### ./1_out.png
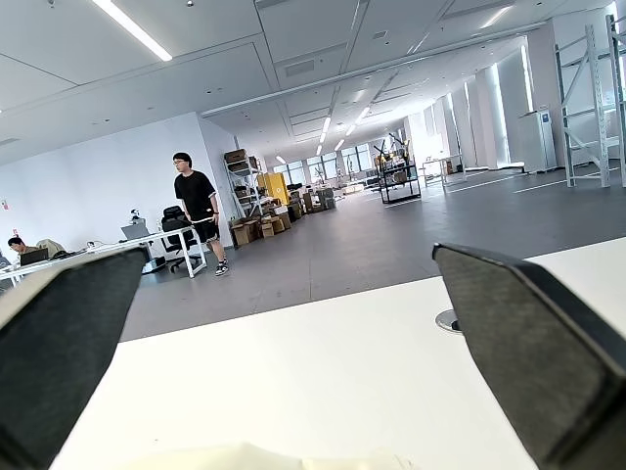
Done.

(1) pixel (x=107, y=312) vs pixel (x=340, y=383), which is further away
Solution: Pixel (x=340, y=383).
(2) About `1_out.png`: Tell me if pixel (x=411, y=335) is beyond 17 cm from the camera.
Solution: Yes.
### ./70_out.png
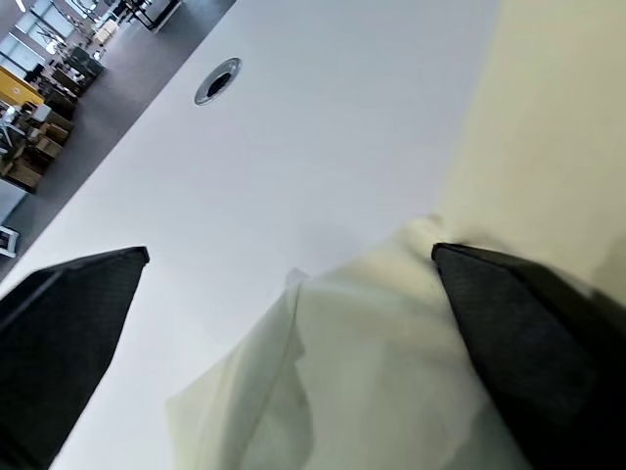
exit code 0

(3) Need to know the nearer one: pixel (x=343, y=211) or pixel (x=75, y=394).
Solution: Pixel (x=75, y=394).
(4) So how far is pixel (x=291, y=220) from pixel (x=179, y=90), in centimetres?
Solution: ~32.7 cm.
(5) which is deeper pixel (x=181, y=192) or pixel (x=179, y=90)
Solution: Pixel (x=179, y=90).
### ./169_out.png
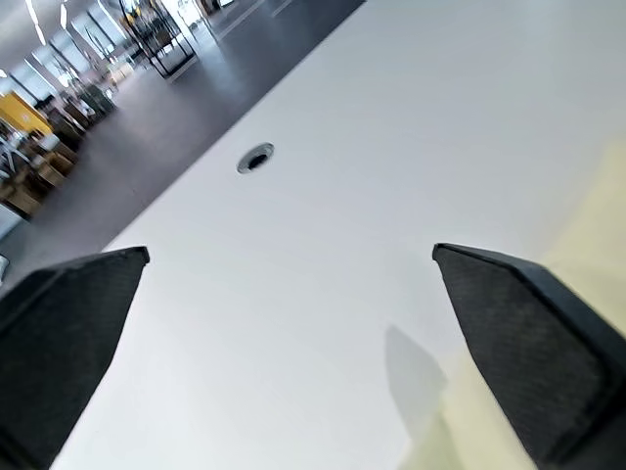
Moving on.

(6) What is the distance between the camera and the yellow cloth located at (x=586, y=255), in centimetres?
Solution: ~15.7 cm.
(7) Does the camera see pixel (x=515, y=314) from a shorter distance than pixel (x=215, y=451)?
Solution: Yes.
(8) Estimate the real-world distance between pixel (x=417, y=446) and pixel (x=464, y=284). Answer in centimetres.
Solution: ~10.4 cm.
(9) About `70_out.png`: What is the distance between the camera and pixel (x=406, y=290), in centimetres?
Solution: ~9.7 cm.
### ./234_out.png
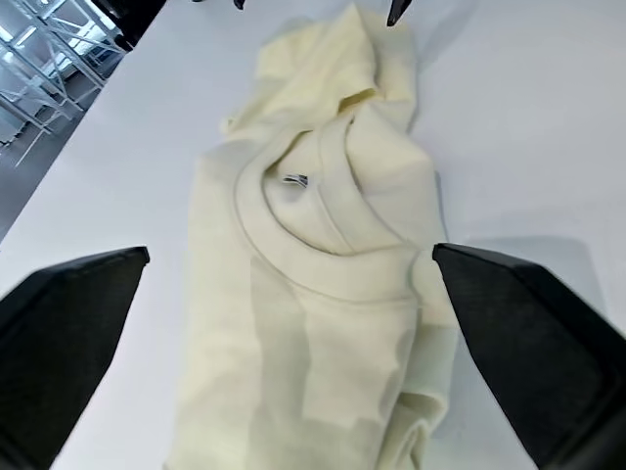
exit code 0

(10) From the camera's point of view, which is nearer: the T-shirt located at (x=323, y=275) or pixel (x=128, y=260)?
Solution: Pixel (x=128, y=260).
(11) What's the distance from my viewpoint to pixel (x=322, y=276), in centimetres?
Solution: ~13.2 cm.
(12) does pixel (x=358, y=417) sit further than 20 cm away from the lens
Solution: No.
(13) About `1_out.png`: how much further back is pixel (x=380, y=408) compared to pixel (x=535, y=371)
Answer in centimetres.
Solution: ~20.1 cm.
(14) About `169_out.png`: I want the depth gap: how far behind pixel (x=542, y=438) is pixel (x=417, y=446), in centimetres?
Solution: ~8.8 cm.
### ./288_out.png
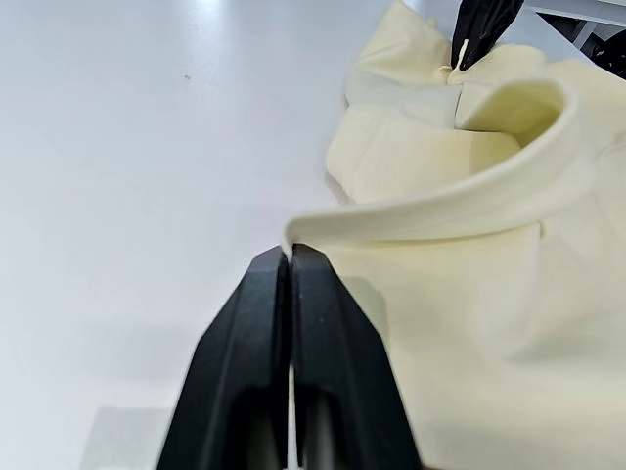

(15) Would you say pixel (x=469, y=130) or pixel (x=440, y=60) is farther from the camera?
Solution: Pixel (x=440, y=60).
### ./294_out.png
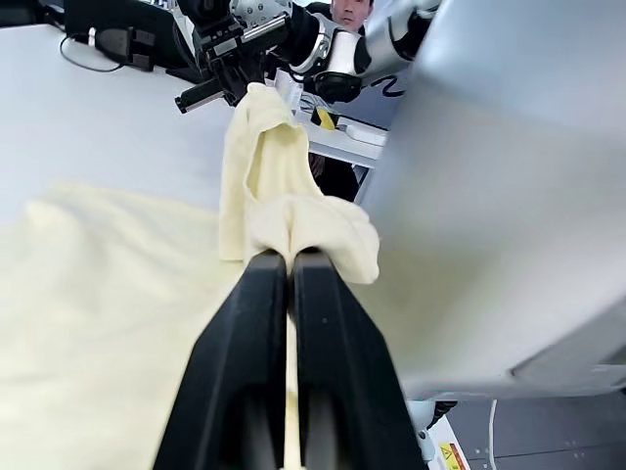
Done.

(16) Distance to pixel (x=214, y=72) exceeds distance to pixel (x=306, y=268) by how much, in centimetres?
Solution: ~21.0 cm.
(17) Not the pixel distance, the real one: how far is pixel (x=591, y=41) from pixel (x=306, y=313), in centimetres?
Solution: ~14.6 cm.
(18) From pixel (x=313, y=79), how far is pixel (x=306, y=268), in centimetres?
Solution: ~37.7 cm.
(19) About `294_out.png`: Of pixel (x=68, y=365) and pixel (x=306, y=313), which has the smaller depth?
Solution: Pixel (x=306, y=313).
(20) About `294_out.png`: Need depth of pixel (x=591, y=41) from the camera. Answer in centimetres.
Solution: ~10.7 cm.
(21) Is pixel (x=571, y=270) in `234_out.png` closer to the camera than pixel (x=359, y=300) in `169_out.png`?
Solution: Yes.
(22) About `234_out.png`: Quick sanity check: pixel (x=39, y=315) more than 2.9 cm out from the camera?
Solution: Yes.
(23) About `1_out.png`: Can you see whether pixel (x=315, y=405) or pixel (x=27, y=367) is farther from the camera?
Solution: Pixel (x=315, y=405).
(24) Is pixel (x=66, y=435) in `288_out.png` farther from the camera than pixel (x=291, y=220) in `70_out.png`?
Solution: No.
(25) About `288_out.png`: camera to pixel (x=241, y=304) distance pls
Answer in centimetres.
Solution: ~6.8 cm.
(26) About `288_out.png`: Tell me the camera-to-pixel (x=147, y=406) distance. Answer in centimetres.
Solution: ~9.4 cm.
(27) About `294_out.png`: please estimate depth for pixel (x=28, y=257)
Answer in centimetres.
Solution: ~23.0 cm.
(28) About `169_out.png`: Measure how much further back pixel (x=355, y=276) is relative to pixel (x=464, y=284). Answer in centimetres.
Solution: ~14.0 cm.
